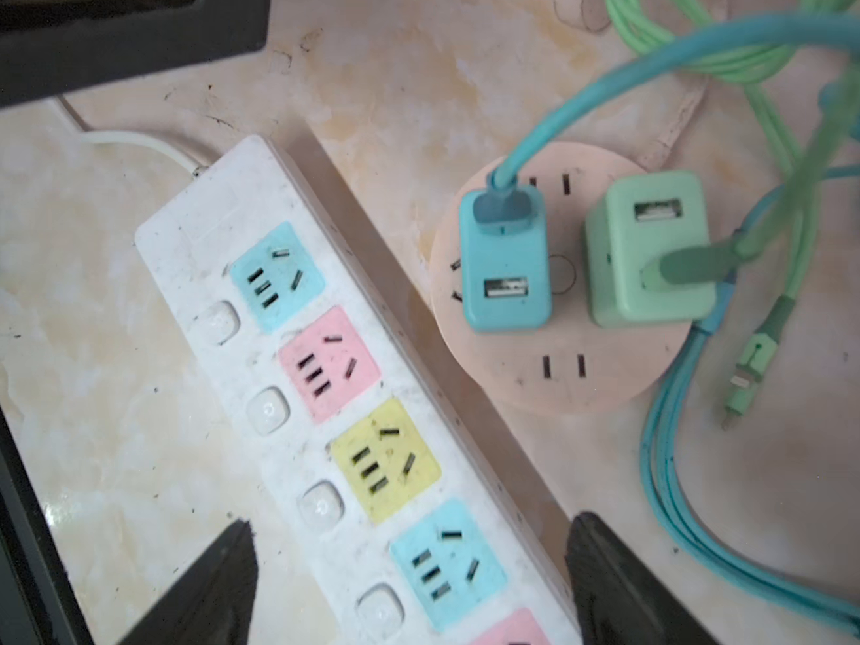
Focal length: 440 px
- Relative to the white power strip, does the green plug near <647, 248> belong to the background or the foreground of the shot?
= the foreground
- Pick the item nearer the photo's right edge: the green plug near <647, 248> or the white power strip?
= the green plug
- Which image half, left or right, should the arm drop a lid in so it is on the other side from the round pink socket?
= left
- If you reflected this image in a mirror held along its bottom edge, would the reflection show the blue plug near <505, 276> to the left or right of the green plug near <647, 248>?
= left
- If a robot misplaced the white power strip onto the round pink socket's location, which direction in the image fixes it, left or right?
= left
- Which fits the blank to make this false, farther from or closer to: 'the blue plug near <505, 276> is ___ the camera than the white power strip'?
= farther from
